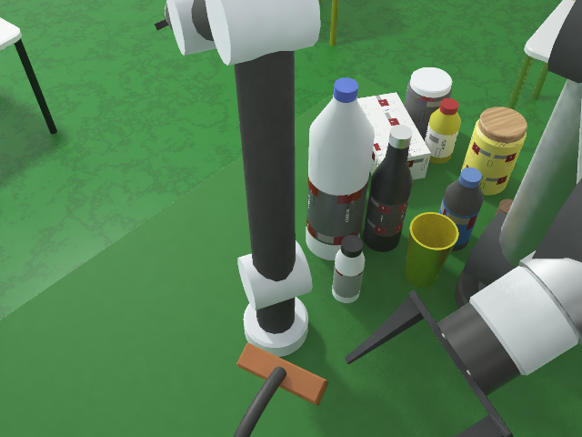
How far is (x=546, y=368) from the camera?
0.842 metres

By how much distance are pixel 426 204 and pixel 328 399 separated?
1.295 ft

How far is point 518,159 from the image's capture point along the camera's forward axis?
2.336 m

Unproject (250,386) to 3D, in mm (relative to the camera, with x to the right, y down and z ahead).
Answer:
(-55, 230, 824)

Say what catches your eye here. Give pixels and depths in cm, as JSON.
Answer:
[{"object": "jar", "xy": [496, 147], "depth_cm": 95.9}]

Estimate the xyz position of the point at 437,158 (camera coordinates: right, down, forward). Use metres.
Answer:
(0.267, -0.108, 1.091)

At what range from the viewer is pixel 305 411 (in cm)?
80.1

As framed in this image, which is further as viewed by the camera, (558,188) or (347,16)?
(347,16)

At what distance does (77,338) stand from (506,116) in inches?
29.39

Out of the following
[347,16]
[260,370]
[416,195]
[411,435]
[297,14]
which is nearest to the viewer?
[297,14]

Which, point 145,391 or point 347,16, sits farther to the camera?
point 347,16

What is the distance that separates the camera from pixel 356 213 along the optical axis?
88.7 centimetres

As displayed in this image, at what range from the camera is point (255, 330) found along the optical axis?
2.753ft

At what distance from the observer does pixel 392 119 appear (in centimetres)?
108.4

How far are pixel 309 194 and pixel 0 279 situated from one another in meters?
1.488

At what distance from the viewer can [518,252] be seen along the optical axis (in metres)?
0.768

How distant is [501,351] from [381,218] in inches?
18.60

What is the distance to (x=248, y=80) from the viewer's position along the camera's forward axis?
52.0cm
